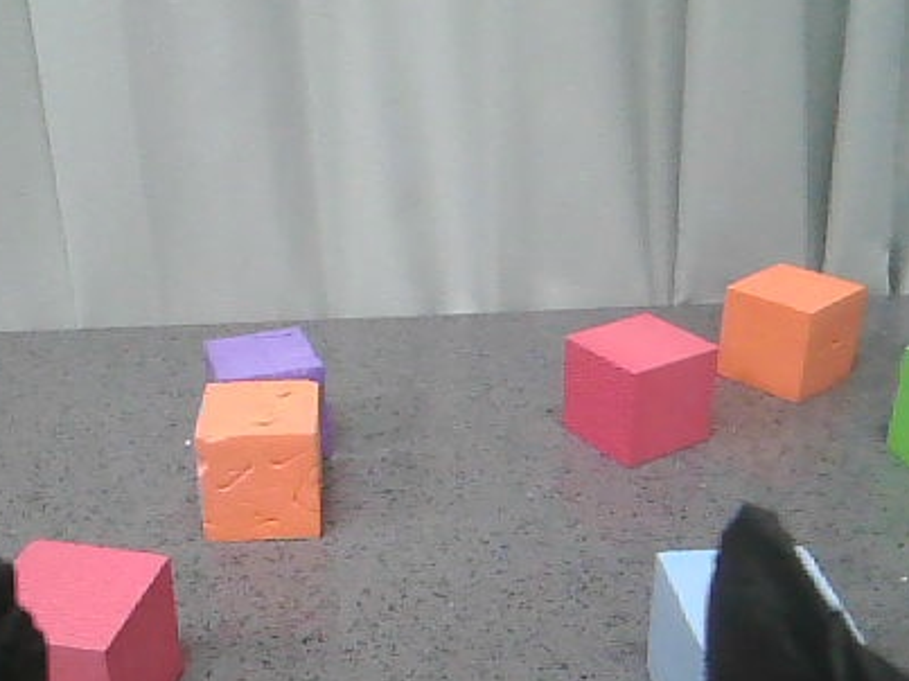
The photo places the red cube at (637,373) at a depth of 23.4 inches.
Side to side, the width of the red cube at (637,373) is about 3.2 inches.
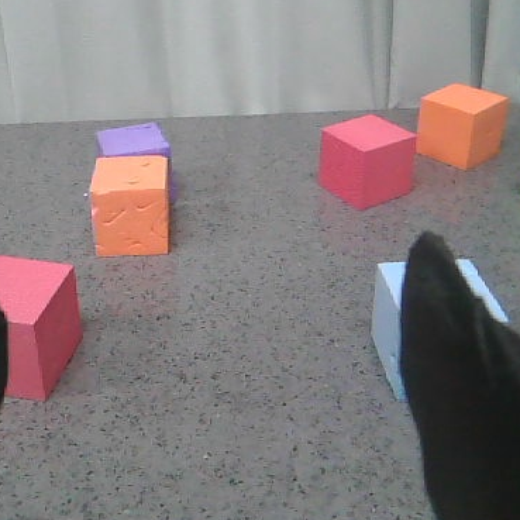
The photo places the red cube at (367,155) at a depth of 23.5 inches.
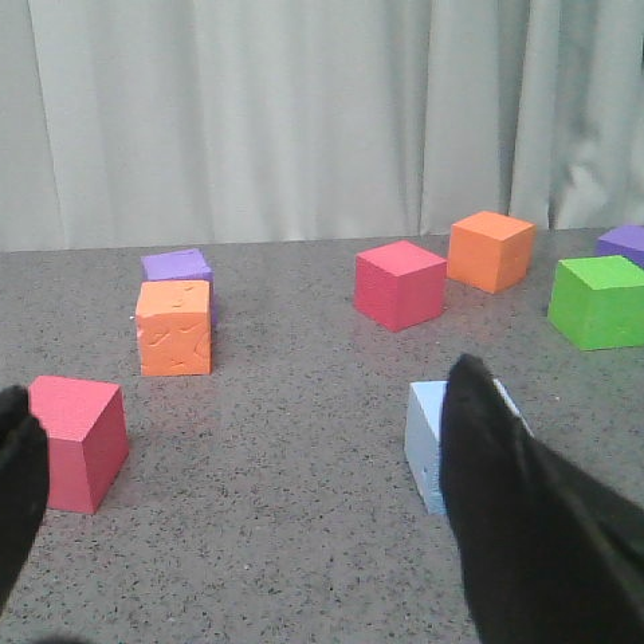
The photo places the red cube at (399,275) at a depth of 23.4 inches.
